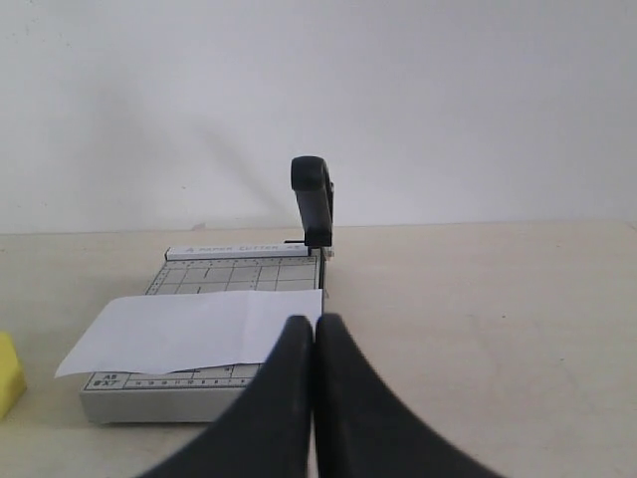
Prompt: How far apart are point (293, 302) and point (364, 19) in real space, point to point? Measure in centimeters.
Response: 34.1

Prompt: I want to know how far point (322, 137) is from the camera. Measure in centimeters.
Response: 64.9

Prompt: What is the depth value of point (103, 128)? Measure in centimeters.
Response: 66.8

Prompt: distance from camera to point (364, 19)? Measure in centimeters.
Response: 58.1

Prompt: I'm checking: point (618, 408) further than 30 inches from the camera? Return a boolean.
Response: false

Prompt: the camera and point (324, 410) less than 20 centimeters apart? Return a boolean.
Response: true

